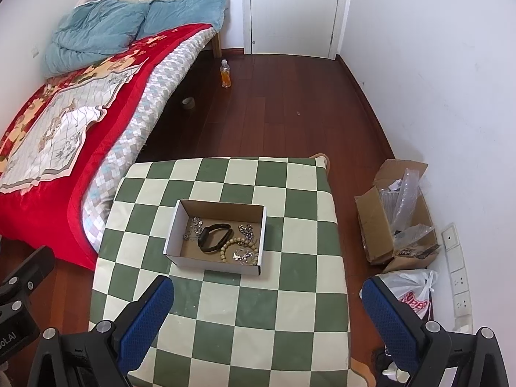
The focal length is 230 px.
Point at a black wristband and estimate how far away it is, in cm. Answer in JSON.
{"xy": [206, 230], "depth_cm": 43.1}
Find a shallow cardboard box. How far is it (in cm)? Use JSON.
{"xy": [184, 247], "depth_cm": 44.2}
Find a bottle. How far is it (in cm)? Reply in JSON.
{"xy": [225, 70], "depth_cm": 135.1}
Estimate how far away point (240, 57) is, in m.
1.780
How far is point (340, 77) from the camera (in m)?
1.632
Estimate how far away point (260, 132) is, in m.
1.225
